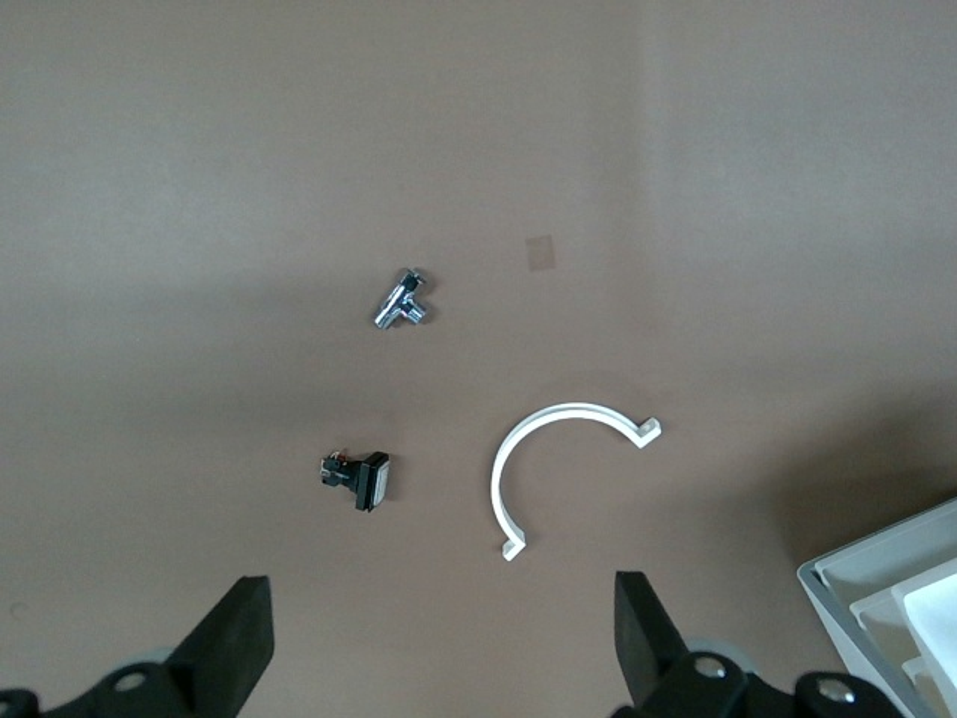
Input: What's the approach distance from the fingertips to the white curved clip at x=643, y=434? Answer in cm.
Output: 37.2 centimeters.
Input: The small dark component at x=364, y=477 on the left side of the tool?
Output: Yes.
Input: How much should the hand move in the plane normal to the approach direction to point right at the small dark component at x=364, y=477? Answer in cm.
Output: Left: 10.5 centimeters; down: 8.0 centimeters.
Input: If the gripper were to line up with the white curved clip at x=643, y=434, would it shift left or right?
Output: Right.
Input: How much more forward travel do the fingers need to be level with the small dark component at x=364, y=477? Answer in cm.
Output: 38.6 centimeters.
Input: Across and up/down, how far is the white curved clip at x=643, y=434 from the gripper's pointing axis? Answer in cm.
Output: Right: 15.9 centimeters; down: 3.5 centimeters.
